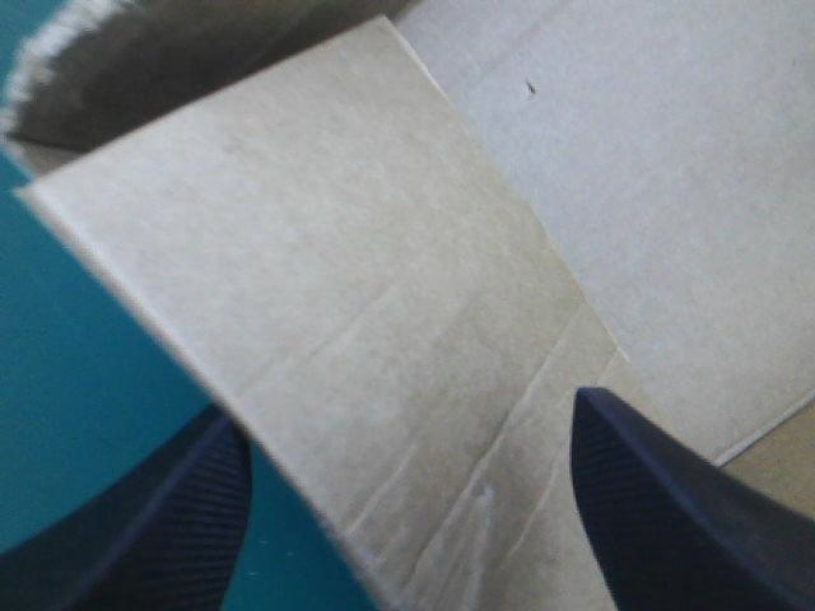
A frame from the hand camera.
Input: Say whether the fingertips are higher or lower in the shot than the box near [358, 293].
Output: lower
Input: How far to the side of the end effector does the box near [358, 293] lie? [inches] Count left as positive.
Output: 0.4
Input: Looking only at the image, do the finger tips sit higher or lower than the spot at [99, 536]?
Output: higher
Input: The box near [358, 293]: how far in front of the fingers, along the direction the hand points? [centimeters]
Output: 1.7
